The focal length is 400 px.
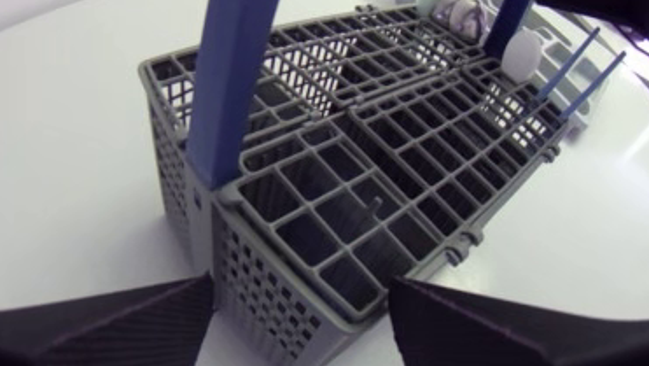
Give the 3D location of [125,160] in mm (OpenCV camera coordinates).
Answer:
(-150, -17, 272)

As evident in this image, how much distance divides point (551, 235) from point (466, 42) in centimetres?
20.3

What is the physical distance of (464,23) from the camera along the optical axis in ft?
0.797

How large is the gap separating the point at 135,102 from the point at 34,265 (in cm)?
16.7

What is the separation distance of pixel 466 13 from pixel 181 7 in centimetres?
34.4

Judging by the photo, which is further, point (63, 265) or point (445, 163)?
point (63, 265)

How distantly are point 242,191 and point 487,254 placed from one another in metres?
0.234

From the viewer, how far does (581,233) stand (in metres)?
0.339

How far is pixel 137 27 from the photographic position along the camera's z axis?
385 millimetres

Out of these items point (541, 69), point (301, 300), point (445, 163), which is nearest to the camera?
point (301, 300)

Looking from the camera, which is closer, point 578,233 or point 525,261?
point 525,261

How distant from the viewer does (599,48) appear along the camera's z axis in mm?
815

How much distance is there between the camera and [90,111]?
0.962 ft

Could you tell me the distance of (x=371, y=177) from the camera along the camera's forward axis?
5.53 inches

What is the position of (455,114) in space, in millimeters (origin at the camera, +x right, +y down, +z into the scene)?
(67, -34, 192)

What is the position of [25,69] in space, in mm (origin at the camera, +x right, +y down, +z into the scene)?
(-303, -117, 307)

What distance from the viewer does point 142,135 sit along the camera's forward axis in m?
0.290

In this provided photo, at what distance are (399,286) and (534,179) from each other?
0.338 meters

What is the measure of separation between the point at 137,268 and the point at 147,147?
0.338 ft

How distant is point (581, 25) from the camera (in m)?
1.043

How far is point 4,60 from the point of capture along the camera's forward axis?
30.9 centimetres

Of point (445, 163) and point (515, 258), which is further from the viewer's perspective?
point (515, 258)

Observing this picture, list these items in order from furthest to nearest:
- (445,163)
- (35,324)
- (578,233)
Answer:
1. (578,233)
2. (445,163)
3. (35,324)
